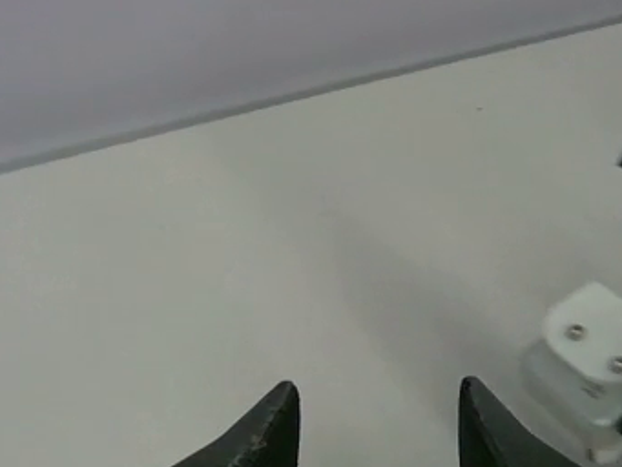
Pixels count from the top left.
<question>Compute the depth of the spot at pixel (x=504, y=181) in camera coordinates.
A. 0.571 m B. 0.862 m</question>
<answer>A.</answer>
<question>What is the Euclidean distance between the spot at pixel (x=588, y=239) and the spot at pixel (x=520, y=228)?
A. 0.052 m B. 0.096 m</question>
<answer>A.</answer>
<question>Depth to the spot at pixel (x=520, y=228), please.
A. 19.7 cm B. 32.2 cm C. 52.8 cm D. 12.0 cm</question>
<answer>C.</answer>
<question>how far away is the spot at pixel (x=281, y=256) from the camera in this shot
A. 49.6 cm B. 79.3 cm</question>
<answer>A.</answer>
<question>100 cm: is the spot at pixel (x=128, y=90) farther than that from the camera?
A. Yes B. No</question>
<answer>B.</answer>
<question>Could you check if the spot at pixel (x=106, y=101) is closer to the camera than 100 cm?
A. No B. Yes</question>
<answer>B.</answer>
